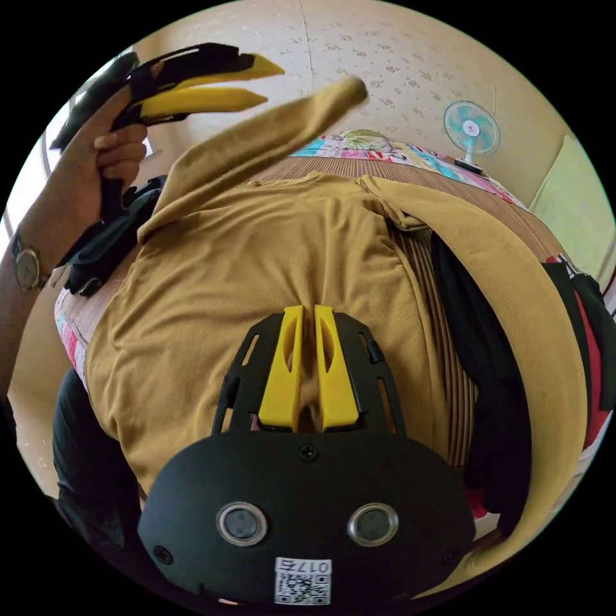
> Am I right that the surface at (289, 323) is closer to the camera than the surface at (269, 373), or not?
Nope.
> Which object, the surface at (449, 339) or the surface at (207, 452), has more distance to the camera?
The surface at (449, 339).
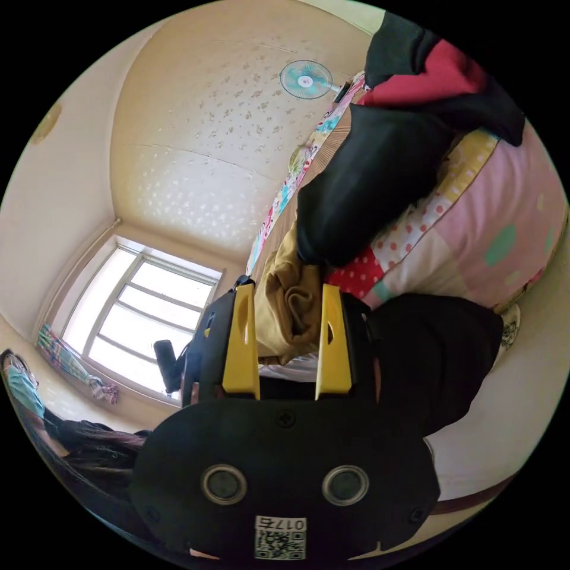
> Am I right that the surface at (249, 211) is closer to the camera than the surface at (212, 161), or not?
Nope.
